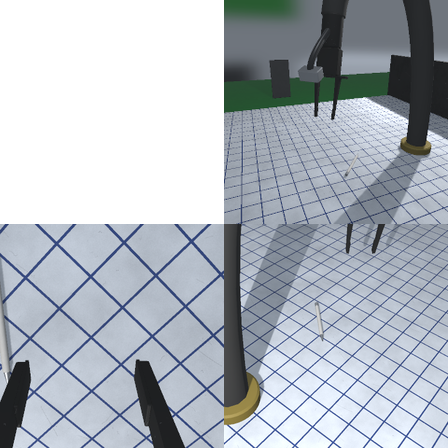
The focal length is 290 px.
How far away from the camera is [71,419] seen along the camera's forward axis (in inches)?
11.24

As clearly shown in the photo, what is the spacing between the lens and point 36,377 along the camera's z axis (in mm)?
266

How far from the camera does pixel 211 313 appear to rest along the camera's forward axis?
0.853ft

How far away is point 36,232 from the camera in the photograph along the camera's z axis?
22.0 centimetres

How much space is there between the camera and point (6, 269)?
8.98 inches

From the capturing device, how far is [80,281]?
0.238m

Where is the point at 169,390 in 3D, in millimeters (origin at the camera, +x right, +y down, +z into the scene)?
(53, 51, 284)

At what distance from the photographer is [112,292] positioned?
24.4 cm

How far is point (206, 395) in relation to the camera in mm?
290

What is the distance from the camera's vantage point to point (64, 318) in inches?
9.77
